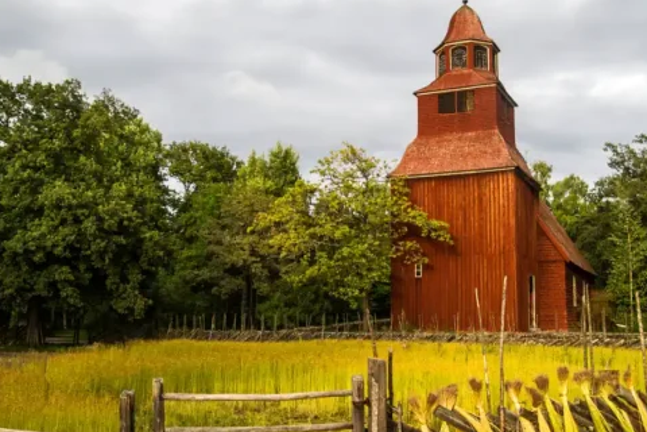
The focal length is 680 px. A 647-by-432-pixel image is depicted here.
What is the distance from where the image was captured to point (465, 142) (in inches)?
1182

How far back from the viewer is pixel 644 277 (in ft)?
113

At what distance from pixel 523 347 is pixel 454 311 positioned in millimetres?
8765

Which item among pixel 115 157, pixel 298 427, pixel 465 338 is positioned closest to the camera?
pixel 298 427

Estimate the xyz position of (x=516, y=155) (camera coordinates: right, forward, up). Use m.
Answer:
(8.84, 30.74, 2.74)

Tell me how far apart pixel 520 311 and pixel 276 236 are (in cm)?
1085

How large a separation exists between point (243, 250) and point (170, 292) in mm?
6334

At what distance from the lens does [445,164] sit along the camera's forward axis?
29558mm

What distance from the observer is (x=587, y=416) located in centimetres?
667

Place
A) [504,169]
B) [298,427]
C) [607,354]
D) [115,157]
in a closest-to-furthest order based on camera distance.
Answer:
1. [298,427]
2. [607,354]
3. [504,169]
4. [115,157]

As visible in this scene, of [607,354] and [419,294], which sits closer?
[607,354]

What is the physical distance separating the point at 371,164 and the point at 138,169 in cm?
1207

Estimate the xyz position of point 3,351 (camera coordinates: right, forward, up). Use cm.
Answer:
(-1287, 2850, -547)

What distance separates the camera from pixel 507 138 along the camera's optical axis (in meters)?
31.1

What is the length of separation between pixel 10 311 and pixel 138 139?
1061 centimetres

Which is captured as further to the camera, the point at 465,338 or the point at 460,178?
the point at 460,178

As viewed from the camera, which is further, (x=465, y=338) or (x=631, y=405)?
(x=465, y=338)

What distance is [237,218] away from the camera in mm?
36498

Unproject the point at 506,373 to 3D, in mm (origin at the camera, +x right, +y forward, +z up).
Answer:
(3312, 12207, -2848)

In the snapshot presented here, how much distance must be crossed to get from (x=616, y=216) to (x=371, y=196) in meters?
16.8

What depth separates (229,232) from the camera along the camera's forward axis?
3649 centimetres

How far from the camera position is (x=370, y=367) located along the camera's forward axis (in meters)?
5.98

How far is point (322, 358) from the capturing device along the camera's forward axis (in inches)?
608
